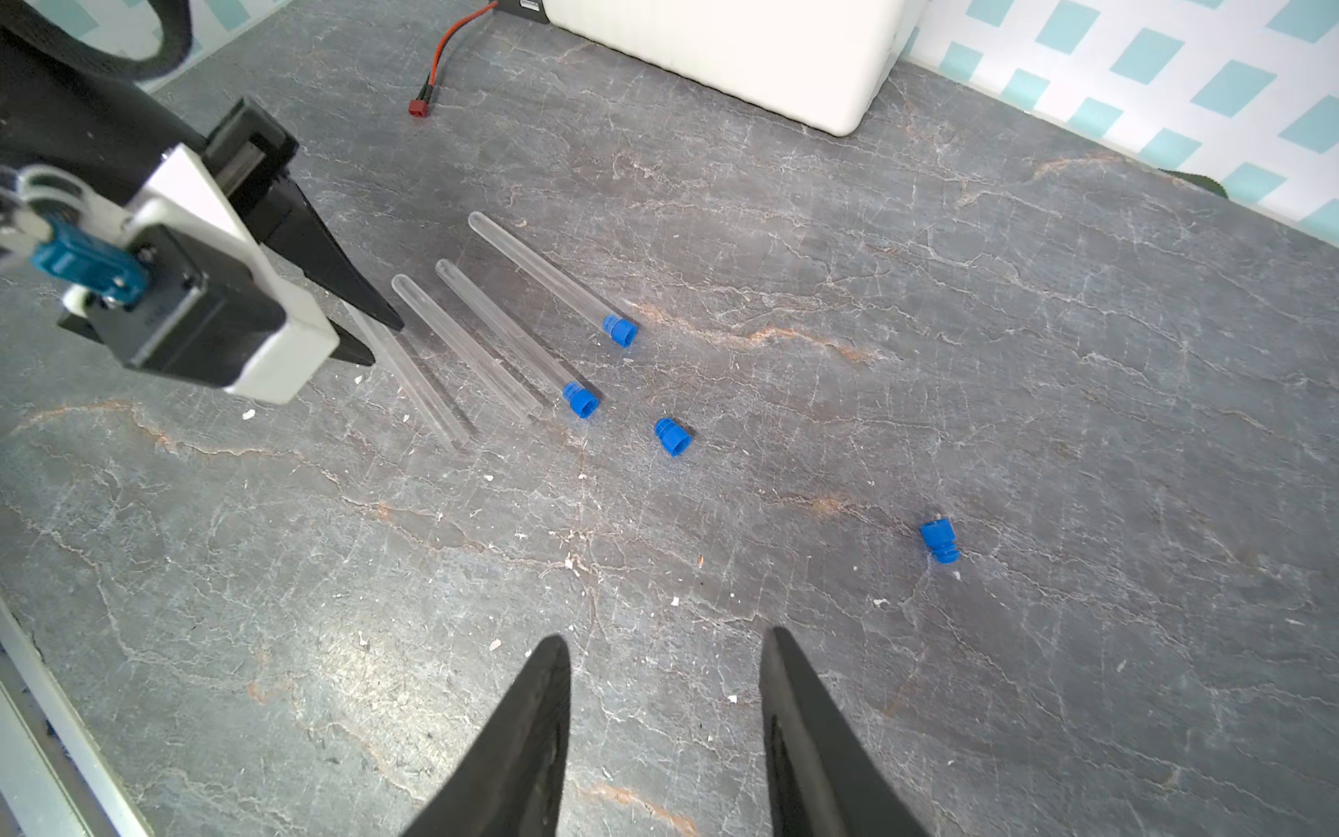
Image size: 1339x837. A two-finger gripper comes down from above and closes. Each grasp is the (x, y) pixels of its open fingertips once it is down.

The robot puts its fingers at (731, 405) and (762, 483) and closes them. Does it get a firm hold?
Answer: No

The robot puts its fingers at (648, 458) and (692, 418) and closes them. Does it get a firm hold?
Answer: Yes

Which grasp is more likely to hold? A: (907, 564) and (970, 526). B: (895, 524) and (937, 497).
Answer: A

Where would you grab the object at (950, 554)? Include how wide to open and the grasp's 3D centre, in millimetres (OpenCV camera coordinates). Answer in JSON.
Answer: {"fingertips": [[914, 554], [958, 528]], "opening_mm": 31, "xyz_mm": [160, 72, 270]}

